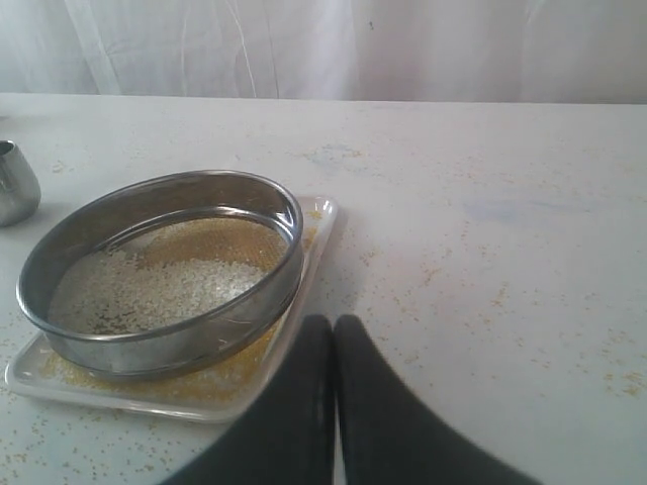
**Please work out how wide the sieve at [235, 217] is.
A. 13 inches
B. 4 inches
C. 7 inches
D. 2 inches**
C. 7 inches

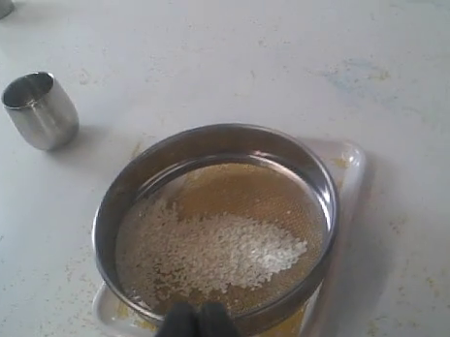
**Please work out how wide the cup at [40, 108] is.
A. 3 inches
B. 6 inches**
A. 3 inches

